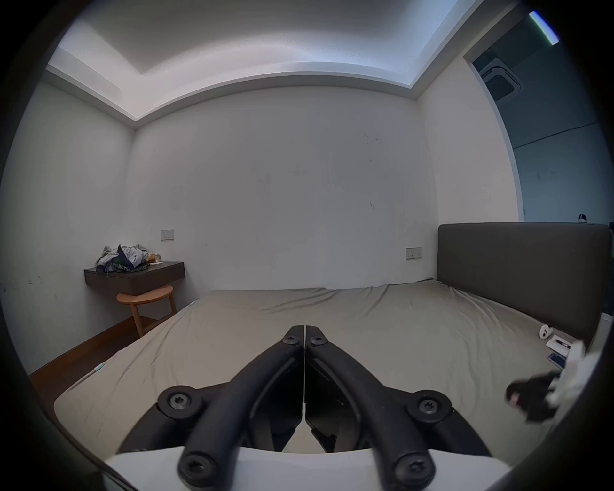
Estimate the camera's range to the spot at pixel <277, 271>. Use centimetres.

Its depth is about 138.2 centimetres.

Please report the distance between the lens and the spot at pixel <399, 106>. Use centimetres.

About 130.3 centimetres from the camera.

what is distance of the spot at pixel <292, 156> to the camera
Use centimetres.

It's about 132.3 centimetres away.

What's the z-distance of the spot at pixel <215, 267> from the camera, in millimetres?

Roughly 1369 millimetres from the viewpoint.

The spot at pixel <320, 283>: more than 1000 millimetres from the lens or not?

yes

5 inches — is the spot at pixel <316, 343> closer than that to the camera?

yes

